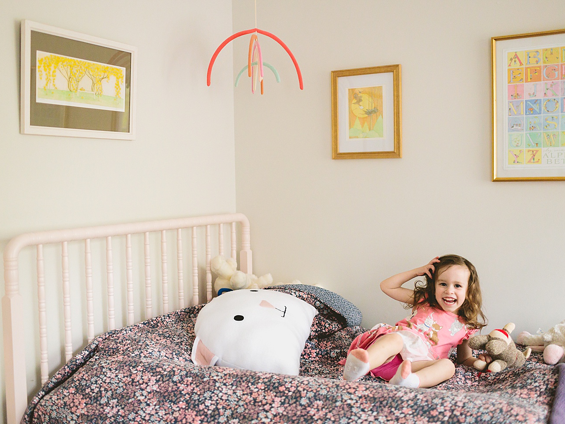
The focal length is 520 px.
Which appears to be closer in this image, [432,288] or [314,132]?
[432,288]

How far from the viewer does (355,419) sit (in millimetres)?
1211

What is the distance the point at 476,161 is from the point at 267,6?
1.20 m

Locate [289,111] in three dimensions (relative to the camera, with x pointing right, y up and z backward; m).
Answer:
(0.03, 0.47, -2.44)

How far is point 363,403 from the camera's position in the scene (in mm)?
1233

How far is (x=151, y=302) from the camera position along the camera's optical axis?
2.04 meters

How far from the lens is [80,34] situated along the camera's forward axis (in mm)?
1760

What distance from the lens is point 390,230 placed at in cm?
226

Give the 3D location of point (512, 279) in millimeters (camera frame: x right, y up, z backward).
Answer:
(897, -263, -2040)

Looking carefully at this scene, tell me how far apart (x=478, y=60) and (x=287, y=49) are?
75 centimetres

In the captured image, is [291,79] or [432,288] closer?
[432,288]

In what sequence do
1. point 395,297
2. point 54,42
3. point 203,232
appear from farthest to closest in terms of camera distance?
point 203,232 → point 395,297 → point 54,42

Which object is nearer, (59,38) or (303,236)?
(59,38)

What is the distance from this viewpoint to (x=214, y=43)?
2.44 metres

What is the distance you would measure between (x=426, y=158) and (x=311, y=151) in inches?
20.8

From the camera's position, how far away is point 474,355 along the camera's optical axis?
6.03 ft

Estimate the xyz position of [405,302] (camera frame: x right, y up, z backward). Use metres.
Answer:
(0.47, -0.34, -1.98)

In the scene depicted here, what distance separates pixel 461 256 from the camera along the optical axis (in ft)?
6.96

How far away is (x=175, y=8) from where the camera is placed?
2.21 meters

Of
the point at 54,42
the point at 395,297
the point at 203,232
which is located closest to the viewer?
the point at 54,42

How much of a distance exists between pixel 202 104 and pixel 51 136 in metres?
0.80

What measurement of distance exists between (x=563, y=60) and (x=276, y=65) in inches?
47.1

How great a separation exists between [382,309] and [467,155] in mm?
750
